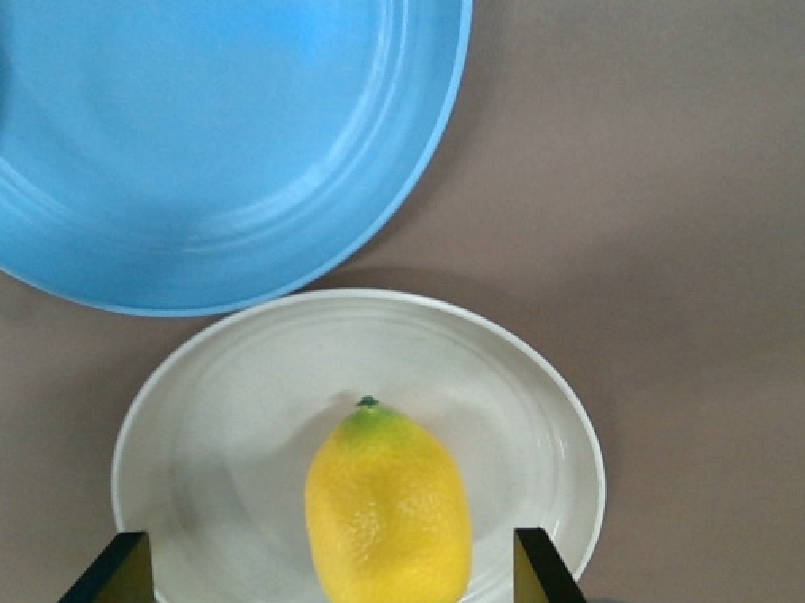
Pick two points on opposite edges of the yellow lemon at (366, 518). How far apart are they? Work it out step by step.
Actual size ≈ 5.9 cm
Edges: (307, 530), (469, 498)
Apparent size = √((469 - 307)² + (530 - 498)²) = 165 px
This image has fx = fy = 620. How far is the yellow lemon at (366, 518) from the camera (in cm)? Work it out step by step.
Depth = focal length × actual size / apparent size = 620 × 5.9 / 165 = 22.2 cm
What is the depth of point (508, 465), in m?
0.25
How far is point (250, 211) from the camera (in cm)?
21.3
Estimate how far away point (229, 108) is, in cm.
20.2
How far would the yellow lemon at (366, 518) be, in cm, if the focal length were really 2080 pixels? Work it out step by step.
Depth = focal length × actual size / apparent size = 2080 × 5.9 / 165 = 74.4 cm
